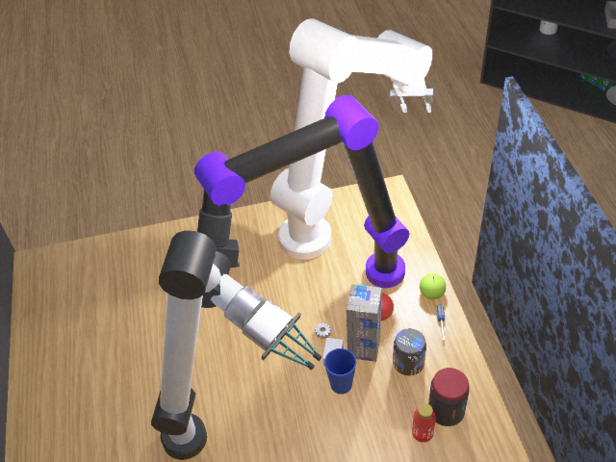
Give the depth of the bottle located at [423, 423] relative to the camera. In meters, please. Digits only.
1.63
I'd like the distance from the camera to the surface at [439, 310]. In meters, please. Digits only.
1.89
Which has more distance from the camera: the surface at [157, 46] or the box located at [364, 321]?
surface at [157, 46]
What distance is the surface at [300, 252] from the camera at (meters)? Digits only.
2.02
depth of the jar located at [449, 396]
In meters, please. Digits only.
1.62
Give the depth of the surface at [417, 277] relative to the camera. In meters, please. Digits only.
1.99
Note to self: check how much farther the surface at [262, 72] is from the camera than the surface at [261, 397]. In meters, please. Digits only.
1.84
